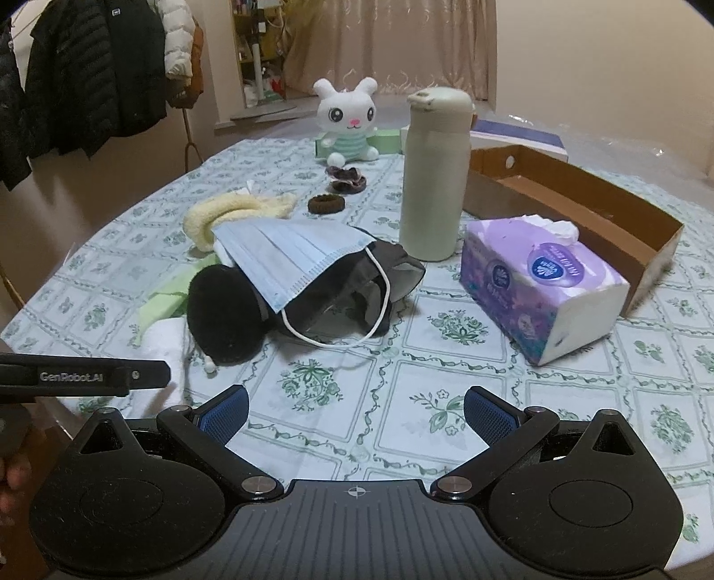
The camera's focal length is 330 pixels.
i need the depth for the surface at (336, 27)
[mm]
1622 millimeters

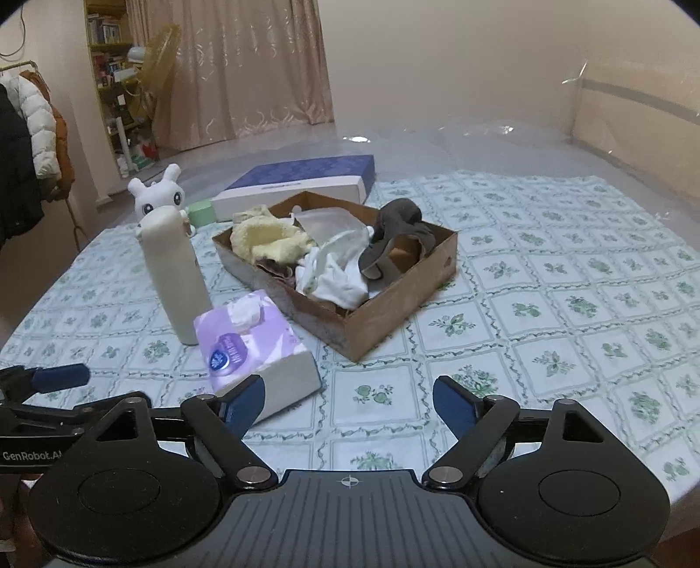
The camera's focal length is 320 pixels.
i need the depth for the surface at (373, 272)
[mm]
397 millimeters

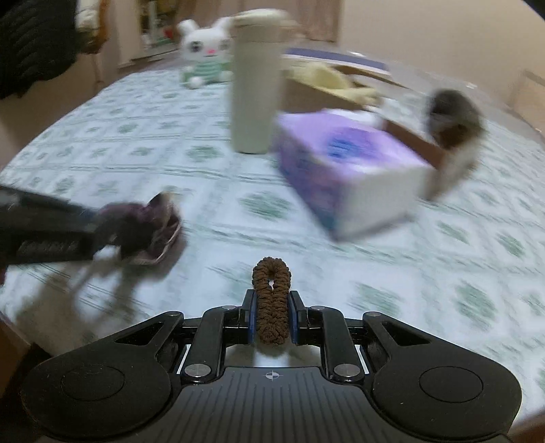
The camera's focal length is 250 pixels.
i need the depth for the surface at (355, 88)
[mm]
349 millimeters

